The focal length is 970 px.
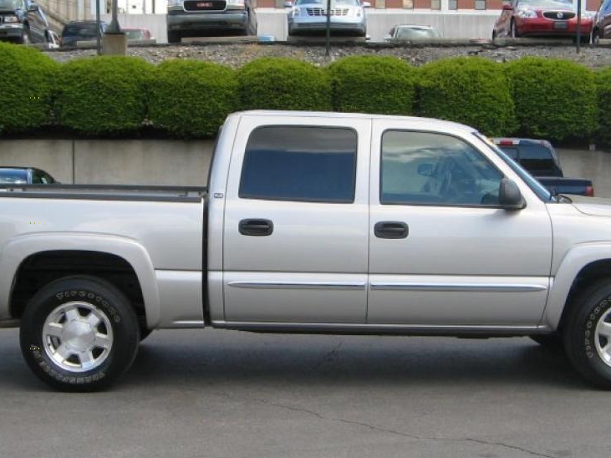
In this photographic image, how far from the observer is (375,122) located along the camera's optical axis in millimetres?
7133

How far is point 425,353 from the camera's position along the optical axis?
28.0ft

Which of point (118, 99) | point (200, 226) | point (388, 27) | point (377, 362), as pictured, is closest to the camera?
point (200, 226)

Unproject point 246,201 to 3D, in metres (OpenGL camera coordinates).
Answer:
(-0.41, 0.19, -6.85)

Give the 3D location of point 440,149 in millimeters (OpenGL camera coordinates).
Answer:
(978, 580, -7081)

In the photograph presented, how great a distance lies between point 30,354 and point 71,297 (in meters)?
0.50

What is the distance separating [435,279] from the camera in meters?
6.81

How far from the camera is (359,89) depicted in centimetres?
1894

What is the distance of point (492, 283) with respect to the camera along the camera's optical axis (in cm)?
684

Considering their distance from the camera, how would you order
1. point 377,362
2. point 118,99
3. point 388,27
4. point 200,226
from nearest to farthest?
1. point 200,226
2. point 377,362
3. point 118,99
4. point 388,27

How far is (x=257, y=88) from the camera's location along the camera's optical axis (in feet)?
61.6

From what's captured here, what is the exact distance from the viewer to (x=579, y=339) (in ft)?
23.0

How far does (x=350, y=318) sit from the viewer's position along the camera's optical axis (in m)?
6.86

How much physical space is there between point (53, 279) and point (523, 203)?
11.3 feet

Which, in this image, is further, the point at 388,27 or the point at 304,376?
the point at 388,27

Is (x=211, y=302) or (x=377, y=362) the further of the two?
(x=377, y=362)

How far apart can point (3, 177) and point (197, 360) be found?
536 cm

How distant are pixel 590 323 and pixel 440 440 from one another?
5.66 feet

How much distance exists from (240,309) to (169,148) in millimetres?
13096

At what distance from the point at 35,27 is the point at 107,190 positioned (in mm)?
22961

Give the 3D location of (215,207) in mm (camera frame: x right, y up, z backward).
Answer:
(-634, 150, -6813)

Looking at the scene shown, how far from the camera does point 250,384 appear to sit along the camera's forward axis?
738cm

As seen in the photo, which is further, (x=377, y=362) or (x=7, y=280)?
(x=377, y=362)
